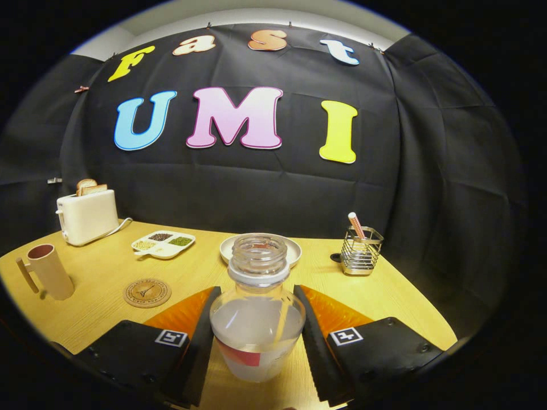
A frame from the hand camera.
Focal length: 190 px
I need the actual distance from the bottle seen at <257, 310> to the plate seen at <292, 248>, not the on-screen one. (in m) Reply in plain English.

I'd say 0.392 meters.

Is the coaster seen at <146, 292> less than 0.38 meters from the camera? Reply YES or NO.

YES.

What is the distance between the camera and the bottle seen at <257, 310>? (in m) Reply in plain English.

Depth: 0.087 meters.

At what distance from the camera does the table seen at <391, 296> appear? (in m) Reply in plain English.

I'd estimate 0.276 meters.

I need to know which of the spot at <380, 257> and the spot at <348, 165> is farther from the camera. Reply in plain English.

The spot at <348, 165>, by depth.

